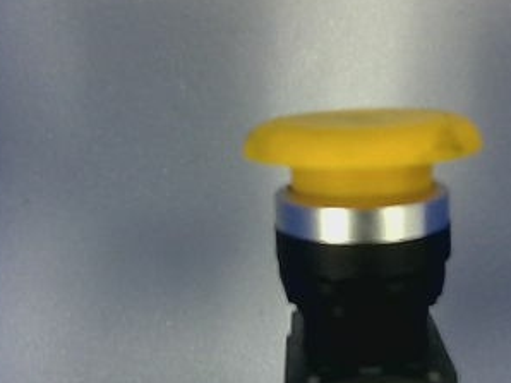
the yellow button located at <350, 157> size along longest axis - 3.6 cm.
